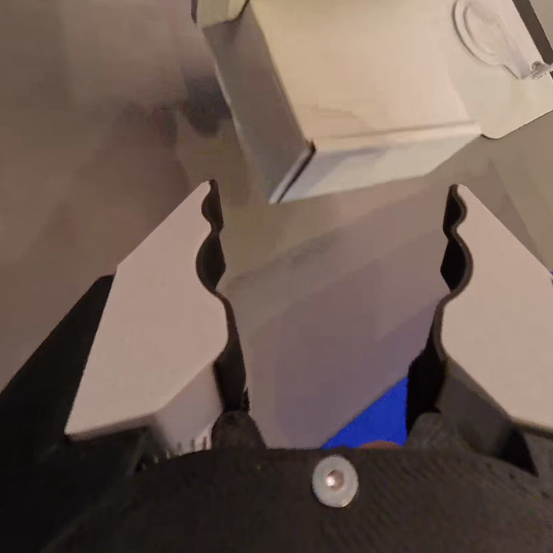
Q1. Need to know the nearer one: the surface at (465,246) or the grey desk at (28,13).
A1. surface at (465,246)

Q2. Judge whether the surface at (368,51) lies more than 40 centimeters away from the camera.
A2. No.

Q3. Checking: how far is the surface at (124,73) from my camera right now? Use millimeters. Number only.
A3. 247

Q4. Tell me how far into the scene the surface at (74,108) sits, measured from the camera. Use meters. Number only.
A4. 0.237

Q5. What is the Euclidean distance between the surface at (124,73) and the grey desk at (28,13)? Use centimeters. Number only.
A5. 5.9

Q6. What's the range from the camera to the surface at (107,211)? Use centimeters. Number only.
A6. 23.9

